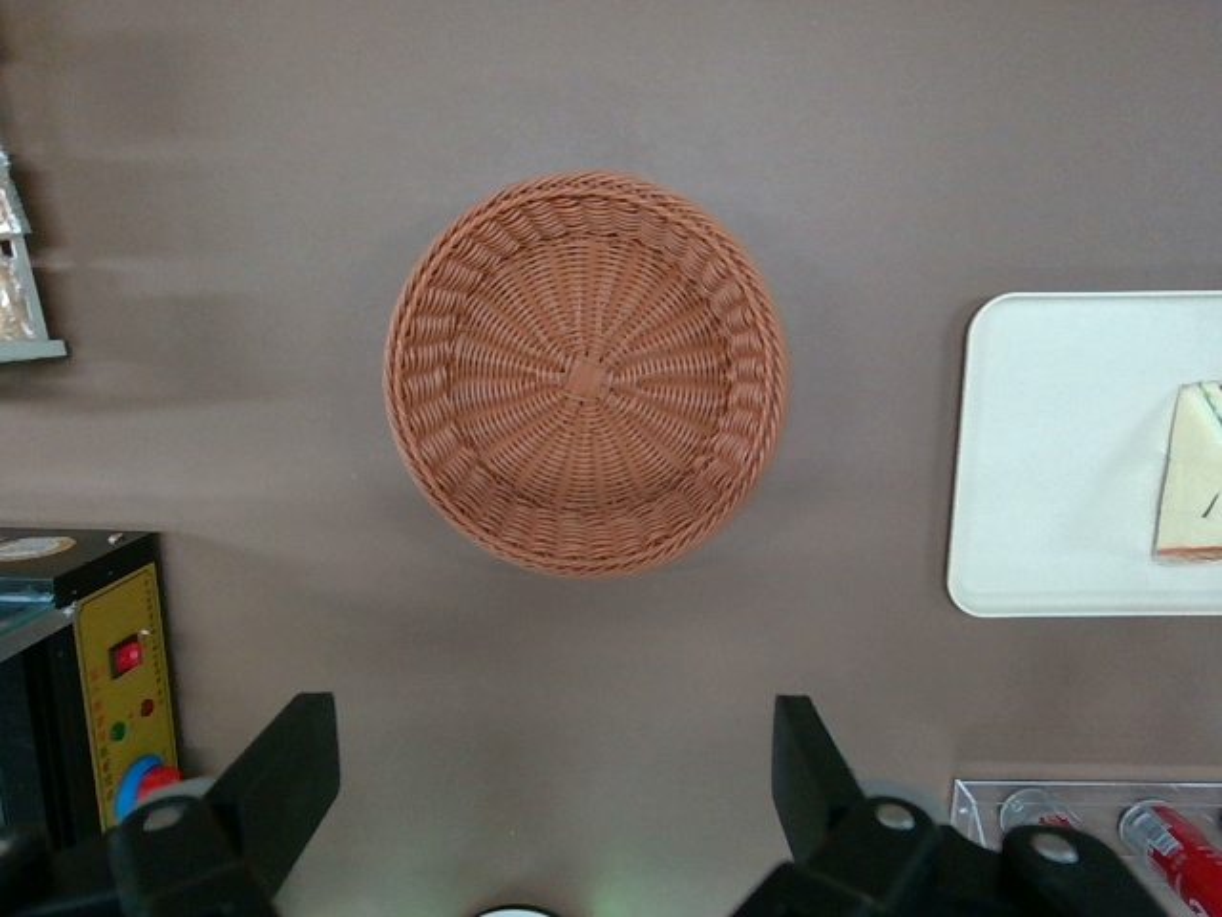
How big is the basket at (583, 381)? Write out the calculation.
Real span ≈ 29.0 cm
Opposite edges: (443, 232), (728, 517)
Apparent span = √((728 − 443)² + (517 − 232)²) = 403 px
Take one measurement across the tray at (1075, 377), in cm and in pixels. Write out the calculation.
Real span ≈ 26.7 cm
Opposite edges: (1084, 295), (1084, 616)
Apparent span = 616 − 295 = 321 px
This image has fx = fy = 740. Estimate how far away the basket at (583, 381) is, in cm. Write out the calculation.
Depth = focal length × real span ÷ apparent span = 740 × 29.0 ÷ 403 = 53.3 cm
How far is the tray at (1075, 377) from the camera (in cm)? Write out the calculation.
Depth = focal length × real span ÷ apparent span = 740 × 26.7 ÷ 321 = 61.6 cm
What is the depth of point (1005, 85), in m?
0.544
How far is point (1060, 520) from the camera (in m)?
0.608
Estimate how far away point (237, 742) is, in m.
0.663
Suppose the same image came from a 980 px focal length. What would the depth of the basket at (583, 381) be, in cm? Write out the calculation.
Depth = focal length × real span ÷ apparent span = 980 × 29.0 ÷ 403 = 70.5 cm
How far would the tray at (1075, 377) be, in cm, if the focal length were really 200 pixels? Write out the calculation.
Depth = focal length × real span ÷ apparent span = 200 × 26.7 ÷ 321 = 16.6 cm
